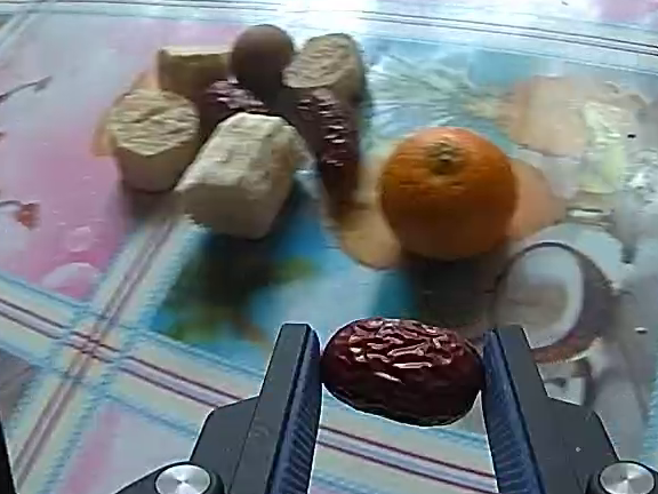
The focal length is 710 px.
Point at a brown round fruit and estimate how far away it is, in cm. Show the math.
Location: (392, 367)
Edge pixels: (390, 417), (414, 321)
Size in pixels = sqrt((414 - 390)^2 + (417 - 321)^2) = 99 px
Real size: about 1.7 cm
Depth = focal length * real size / size in pixels = 710 * 1.7 / 99 = 12.2 cm
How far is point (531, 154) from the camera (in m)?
0.197
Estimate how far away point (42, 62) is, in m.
0.270
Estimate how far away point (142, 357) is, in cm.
17.0
